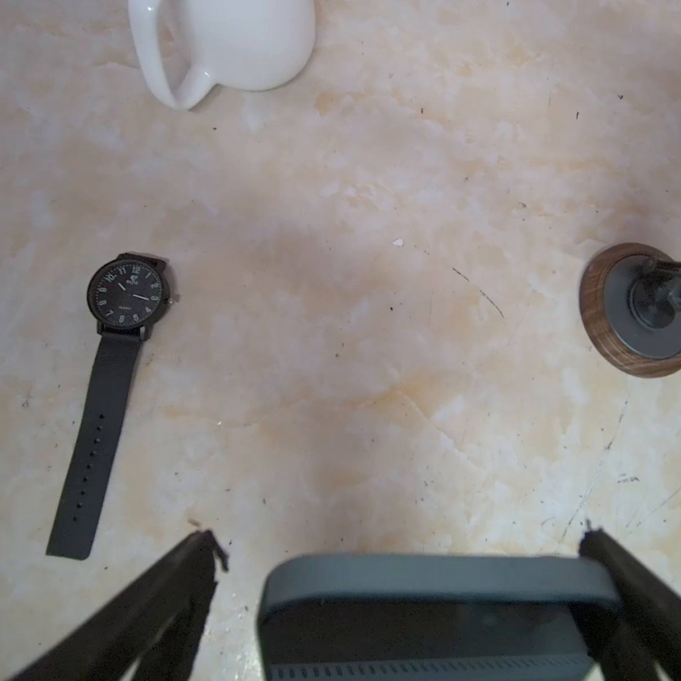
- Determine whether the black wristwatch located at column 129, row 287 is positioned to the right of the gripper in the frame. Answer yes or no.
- No
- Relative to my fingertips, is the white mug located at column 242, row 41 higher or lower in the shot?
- Higher
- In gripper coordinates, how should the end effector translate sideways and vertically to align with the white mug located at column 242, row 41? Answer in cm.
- 8.9 centimeters to the left and 13.2 centimeters up
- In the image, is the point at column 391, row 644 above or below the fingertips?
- Below
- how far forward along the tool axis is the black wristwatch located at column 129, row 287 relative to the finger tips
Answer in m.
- Around 0.146 meters
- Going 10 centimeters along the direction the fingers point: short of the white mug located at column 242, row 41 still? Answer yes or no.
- Yes
